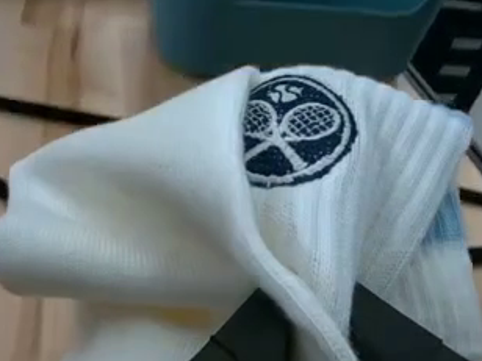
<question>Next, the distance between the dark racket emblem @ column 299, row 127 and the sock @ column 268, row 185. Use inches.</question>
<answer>around 0.6 inches</answer>
